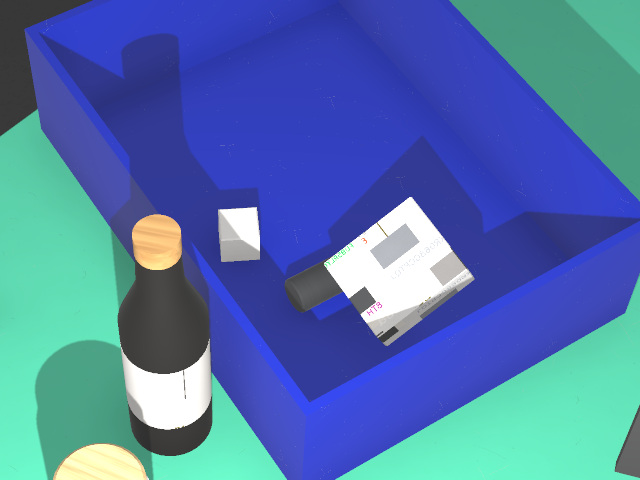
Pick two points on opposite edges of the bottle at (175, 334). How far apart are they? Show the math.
True size: about 5.8 cm
Edge pixels: (120, 337), (209, 333)
Size in pixels = sqrt((209 - 120)^2 + (337 - 333)^2) = 89 px
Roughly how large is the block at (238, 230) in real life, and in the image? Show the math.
True size: about 4.1 cm
Edge pixels: (237, 208), (241, 260)
Size in pixels = sqrt((241 - 237)^2 + (260 - 208)^2) = 52 px
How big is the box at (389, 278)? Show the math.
True size: about 8.1 cm
Edge pixels: (354, 305), (442, 238)
Size in pixels = sqrt((442 - 354)^2 + (305 - 238)^2) = 111 px
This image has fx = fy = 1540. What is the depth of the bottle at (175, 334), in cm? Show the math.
Depth = focal length * true size / size in pixels = 1540 * 5.8 / 89 = 100.4 cm
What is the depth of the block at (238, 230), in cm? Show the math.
Depth = focal length * true size / size in pixels = 1540 * 4.1 / 52 = 121.4 cm
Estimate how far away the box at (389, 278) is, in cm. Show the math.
Depth = focal length * true size / size in pixels = 1540 * 8.1 / 111 = 112.4 cm
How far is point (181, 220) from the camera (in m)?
1.229
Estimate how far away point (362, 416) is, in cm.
104.9
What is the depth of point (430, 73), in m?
1.286
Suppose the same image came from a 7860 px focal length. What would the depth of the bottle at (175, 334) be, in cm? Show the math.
Depth = focal length * true size / size in pixels = 7860 * 5.8 / 89 = 512.2 cm
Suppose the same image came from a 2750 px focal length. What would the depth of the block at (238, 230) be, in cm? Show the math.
Depth = focal length * true size / size in pixels = 2750 * 4.1 / 52 = 216.8 cm
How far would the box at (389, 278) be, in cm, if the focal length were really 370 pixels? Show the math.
Depth = focal length * true size / size in pixels = 370 * 8.1 / 111 = 27.0 cm
